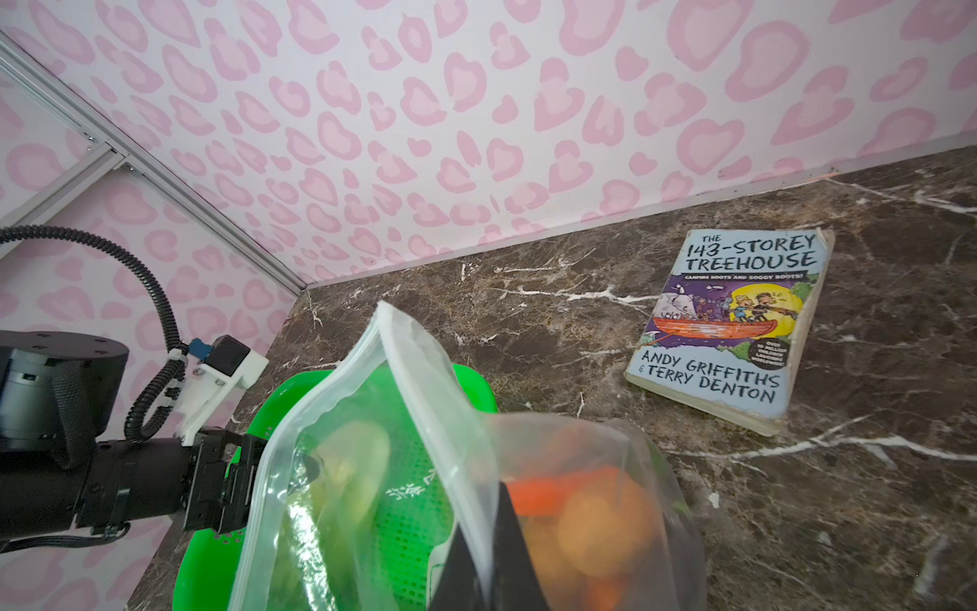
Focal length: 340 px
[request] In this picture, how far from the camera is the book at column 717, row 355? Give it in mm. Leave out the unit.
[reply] 326
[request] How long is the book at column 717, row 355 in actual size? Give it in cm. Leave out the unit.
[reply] 20.1
